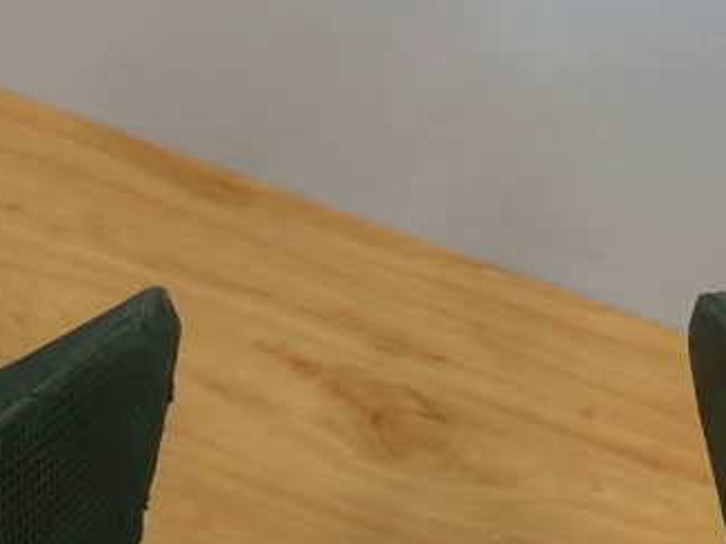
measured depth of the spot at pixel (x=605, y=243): 65.8 cm.
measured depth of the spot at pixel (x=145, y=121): 68.9 cm.
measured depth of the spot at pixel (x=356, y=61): 60.4 cm.
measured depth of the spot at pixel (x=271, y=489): 56.0 cm.
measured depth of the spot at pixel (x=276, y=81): 63.3 cm.
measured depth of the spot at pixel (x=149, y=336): 13.6 cm.
